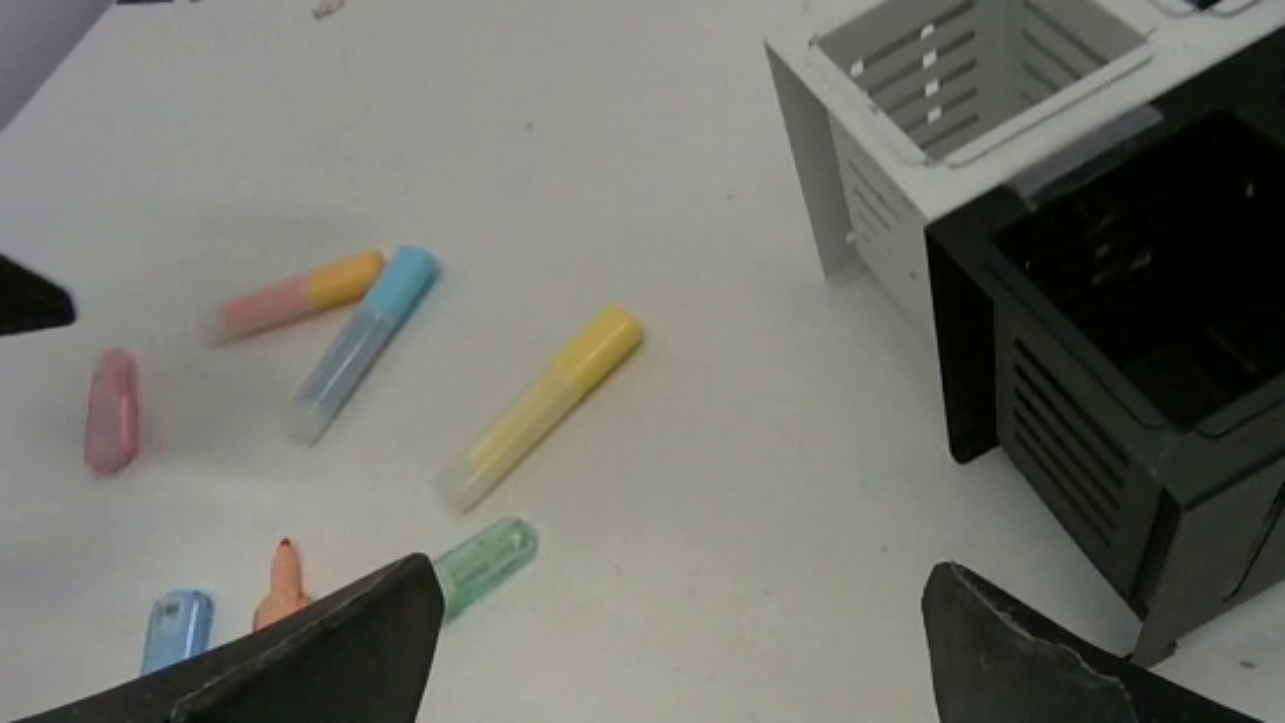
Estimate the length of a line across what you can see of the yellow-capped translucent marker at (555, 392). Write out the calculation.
Actual size ≈ 12.0 cm
Edges: (446, 500), (634, 315)
Size in the image = √((634 − 446)² + (500 − 315)²) = 264 px
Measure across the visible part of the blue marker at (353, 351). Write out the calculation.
Actual size ≈ 11.9 cm
Edges: (293, 437), (425, 251)
Size in the image = √((425 − 293)² + (437 − 251)²) = 228 px
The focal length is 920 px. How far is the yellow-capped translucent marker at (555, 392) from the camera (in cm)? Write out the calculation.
Depth = focal length × actual size ÷ size in the image = 920 × 12.0 ÷ 264 = 41.8 cm
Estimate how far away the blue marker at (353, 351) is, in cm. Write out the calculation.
Depth = focal length × actual size ÷ size in the image = 920 × 11.9 ÷ 228 = 48.0 cm
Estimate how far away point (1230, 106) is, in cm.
24.6
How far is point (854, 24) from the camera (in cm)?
30.6
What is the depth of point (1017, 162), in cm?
25.7
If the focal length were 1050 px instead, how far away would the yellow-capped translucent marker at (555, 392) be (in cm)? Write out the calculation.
Depth = focal length × actual size ÷ size in the image = 1050 × 12.0 ÷ 264 = 47.7 cm
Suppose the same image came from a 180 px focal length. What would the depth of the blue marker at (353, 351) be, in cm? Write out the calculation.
Depth = focal length × actual size ÷ size in the image = 180 × 11.9 ÷ 228 = 9.4 cm
